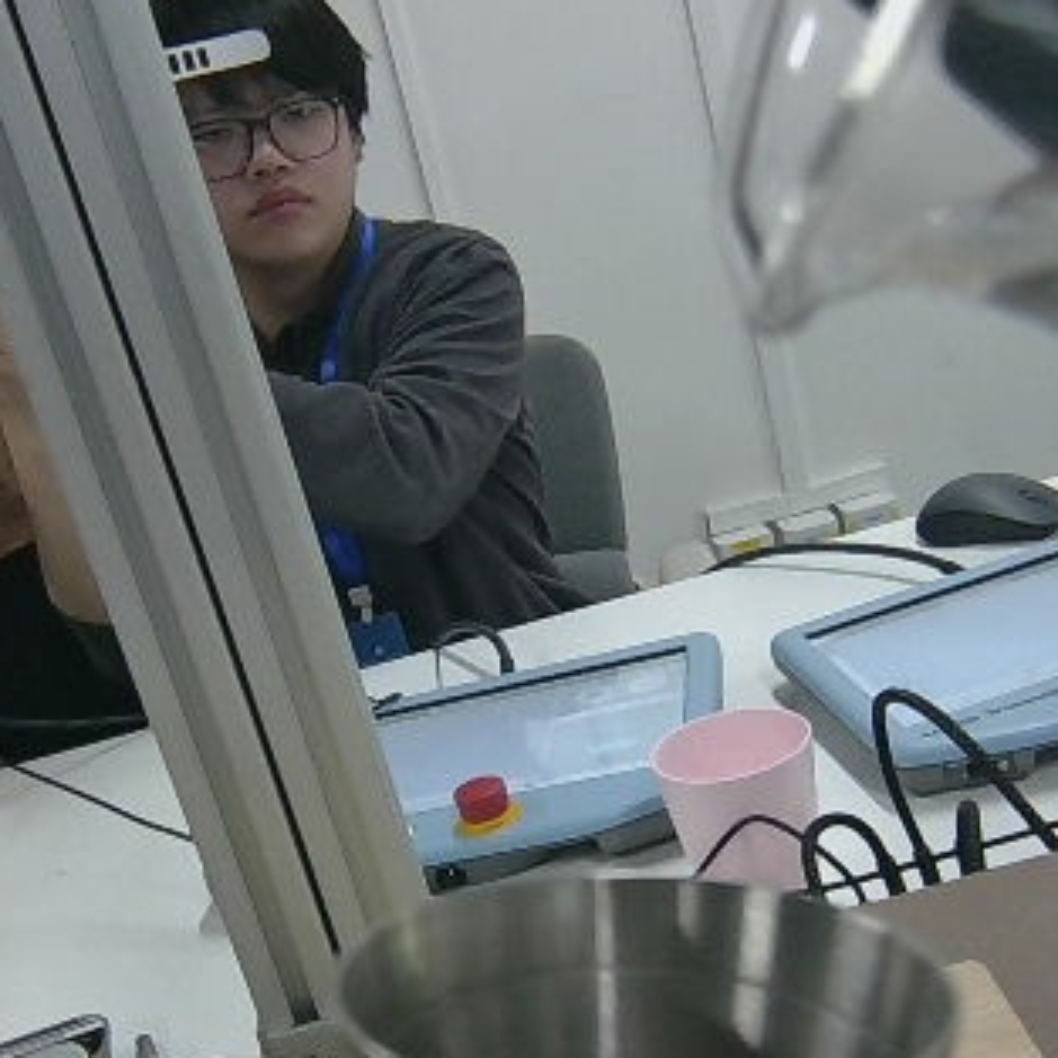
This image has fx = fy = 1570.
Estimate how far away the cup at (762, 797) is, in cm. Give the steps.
Real size ≈ 6.9 cm
Edge pixels: (664, 797), (816, 797)
Size in pixels = 816 - 664 = 152 px
Depth = focal length × real size / size in pixels = 1570 × 6.9 / 152 = 71.3 cm
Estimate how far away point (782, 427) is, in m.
2.430
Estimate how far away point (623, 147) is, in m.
2.260
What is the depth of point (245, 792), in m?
0.481
